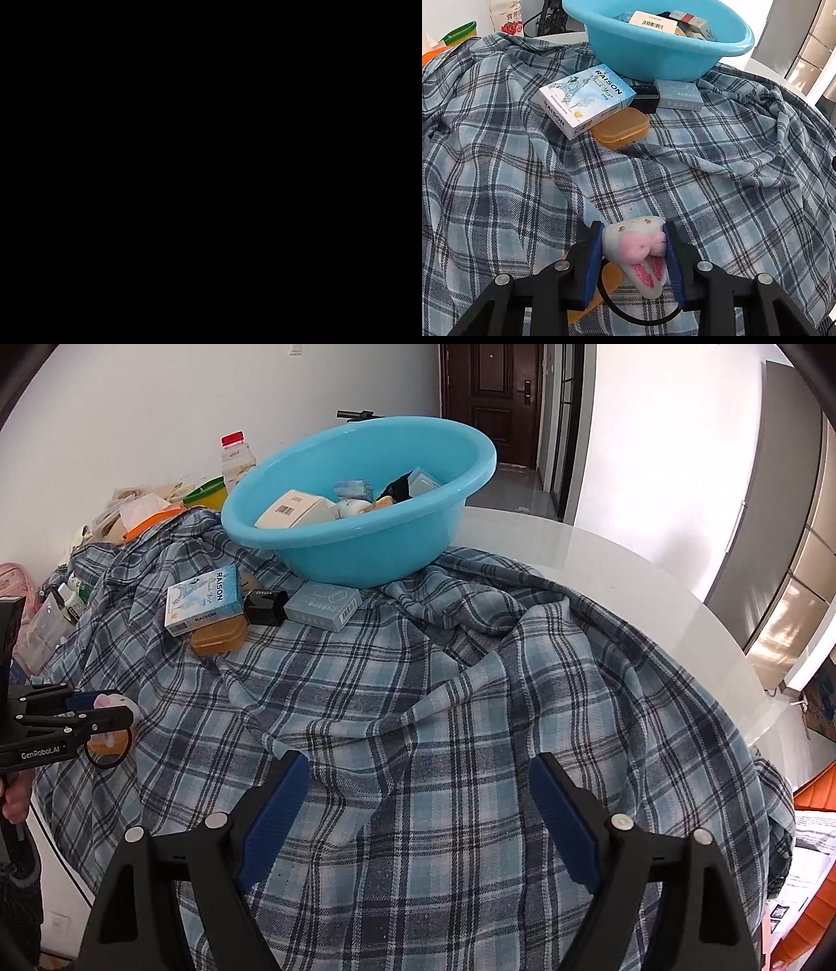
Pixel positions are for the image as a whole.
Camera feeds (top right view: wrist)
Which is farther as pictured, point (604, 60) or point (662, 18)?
point (604, 60)

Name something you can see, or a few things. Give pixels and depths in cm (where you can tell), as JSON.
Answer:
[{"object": "small black box", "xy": [645, 96], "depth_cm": 23.6}, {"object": "plaid cloth", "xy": [700, 182], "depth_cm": 20.2}, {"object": "orange plastic case", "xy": [623, 127], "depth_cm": 20.6}, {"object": "grey-blue box", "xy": [678, 93], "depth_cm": 25.7}, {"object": "light blue RAISON box", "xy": [586, 96], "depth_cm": 18.3}, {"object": "little plush bunny hair tie", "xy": [640, 248]}]

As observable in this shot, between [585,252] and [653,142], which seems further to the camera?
[653,142]

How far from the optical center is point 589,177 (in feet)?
0.618

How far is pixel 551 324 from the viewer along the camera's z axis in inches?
1.75

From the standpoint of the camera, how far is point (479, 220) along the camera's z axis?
0.441ft

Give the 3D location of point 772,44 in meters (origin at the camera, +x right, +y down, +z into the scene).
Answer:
(1.277, -1.132, 1.253)

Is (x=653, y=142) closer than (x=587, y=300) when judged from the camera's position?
No

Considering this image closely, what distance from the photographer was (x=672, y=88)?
0.260 metres

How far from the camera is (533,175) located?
17.3cm

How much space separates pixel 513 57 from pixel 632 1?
278mm

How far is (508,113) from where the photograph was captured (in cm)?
18.7

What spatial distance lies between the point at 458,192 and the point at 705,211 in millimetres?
237

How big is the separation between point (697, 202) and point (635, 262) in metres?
0.112

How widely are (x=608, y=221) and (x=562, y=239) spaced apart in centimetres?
4.1

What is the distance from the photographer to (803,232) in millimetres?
167

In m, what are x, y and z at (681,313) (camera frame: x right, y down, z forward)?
(0.040, 0.112, 0.125)

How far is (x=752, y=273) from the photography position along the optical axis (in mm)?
146
